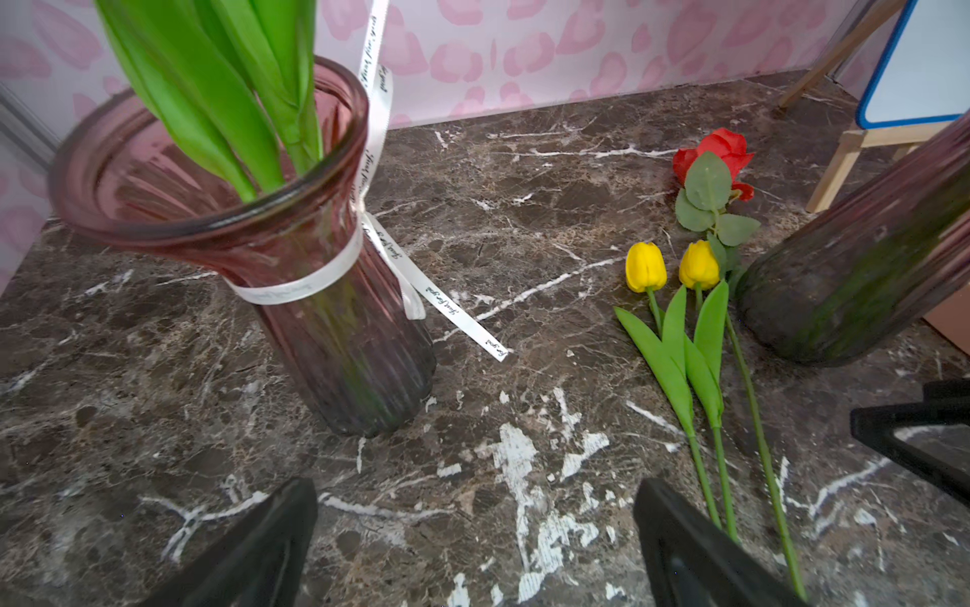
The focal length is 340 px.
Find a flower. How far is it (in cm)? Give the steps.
Position in the image: (644, 258)
Opposite edges: (639, 243), (649, 289)
Span in the image = √((649 - 639)² + (289 - 243)²) = 47 px
True span ≈ 4.3 cm
Depth = focal length · true span / span in the image = 340 · 4.3 / 47 = 31.1 cm
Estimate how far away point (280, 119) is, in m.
0.12
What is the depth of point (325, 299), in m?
0.15
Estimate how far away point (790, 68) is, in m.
0.58
